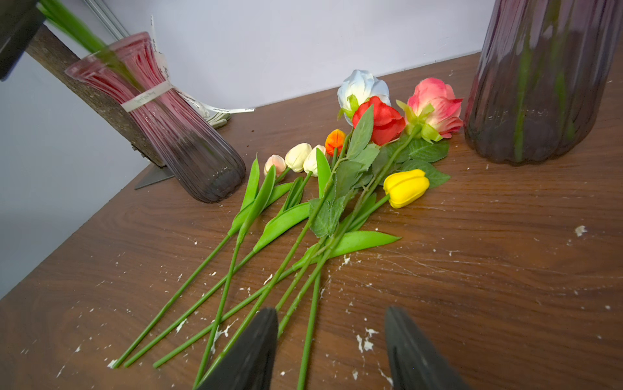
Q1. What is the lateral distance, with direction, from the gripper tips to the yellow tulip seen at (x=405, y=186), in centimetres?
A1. Something like 8.5 cm right.

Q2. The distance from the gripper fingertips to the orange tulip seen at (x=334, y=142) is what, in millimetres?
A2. Around 252 mm to the orange tulip seen at (x=334, y=142).

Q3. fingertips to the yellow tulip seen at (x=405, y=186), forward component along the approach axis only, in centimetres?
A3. 14.1 cm from the fingertips.

